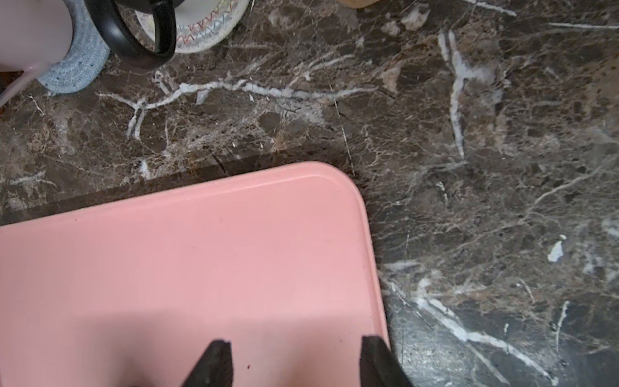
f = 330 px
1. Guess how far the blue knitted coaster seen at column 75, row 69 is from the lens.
26.6 cm.
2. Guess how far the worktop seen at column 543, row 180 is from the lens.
18.9 cm.
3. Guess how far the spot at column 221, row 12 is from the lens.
22.5 cm.
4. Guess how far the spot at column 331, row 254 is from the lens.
22.4 cm.
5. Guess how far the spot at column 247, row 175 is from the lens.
22.2 cm.
